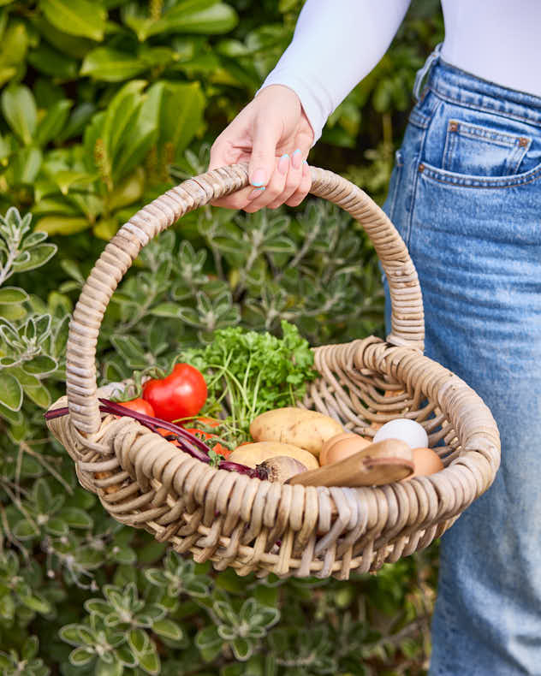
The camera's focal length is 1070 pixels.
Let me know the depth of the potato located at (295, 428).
42.6 in
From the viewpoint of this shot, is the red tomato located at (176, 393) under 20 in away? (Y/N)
N
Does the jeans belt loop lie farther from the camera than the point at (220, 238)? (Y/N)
N
